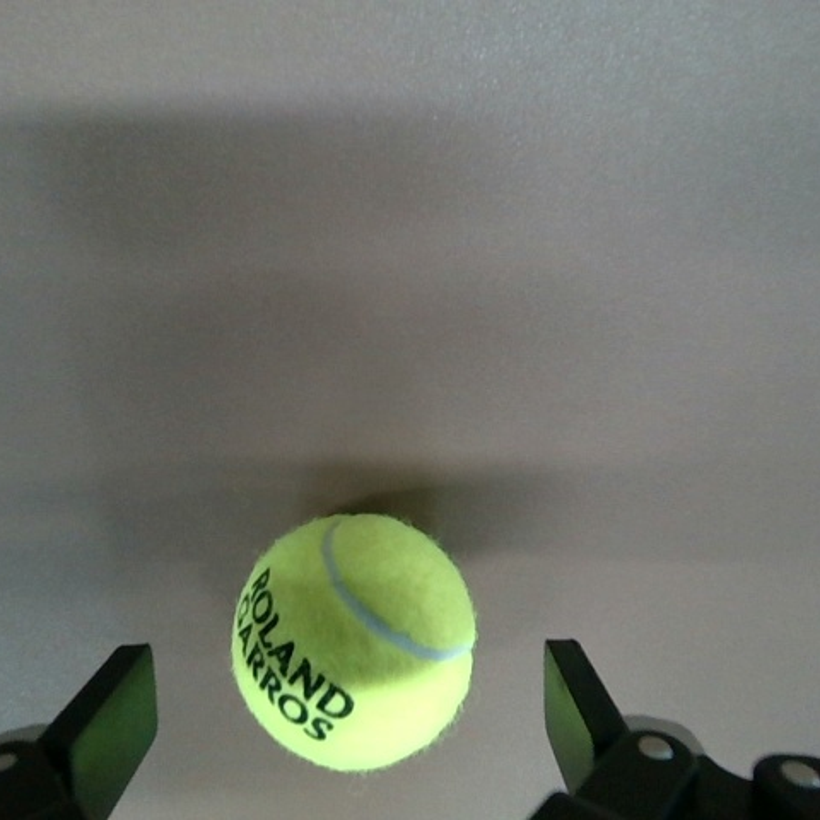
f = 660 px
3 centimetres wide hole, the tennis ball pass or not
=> no
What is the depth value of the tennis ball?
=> 16.0 centimetres
